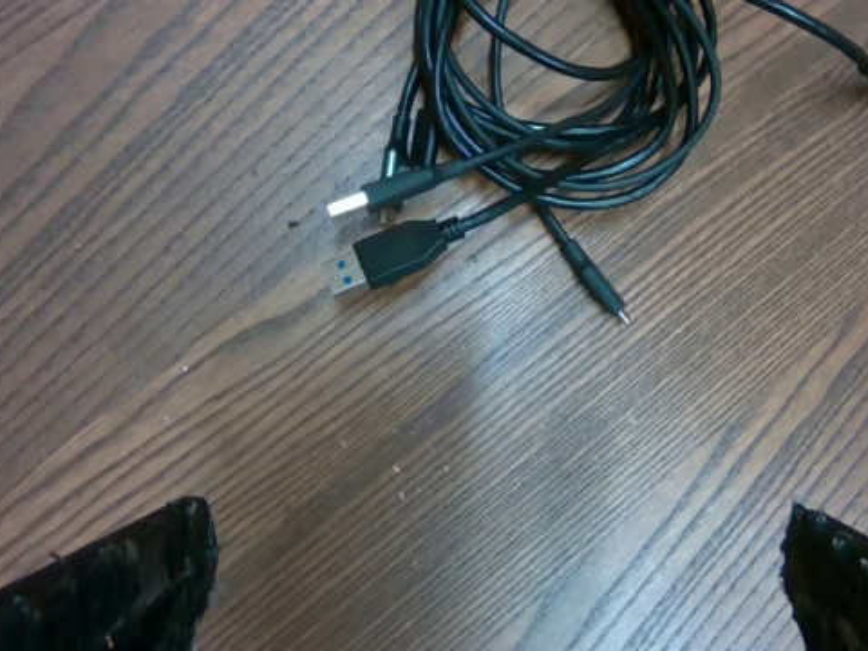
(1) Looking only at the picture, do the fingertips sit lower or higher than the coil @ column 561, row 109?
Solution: lower
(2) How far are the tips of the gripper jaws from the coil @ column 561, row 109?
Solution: 193 mm
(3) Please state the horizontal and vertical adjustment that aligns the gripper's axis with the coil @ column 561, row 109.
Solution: right: 21 mm, up: 46 mm
